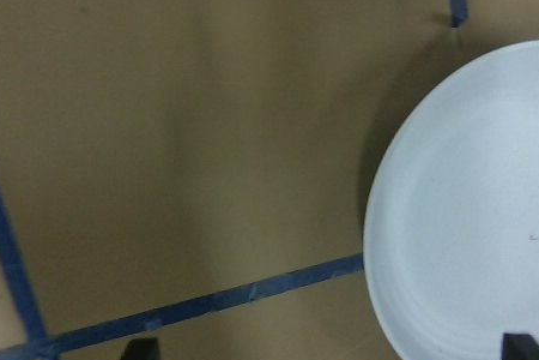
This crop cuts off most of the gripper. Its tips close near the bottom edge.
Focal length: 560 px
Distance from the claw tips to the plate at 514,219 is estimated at 19.8cm.
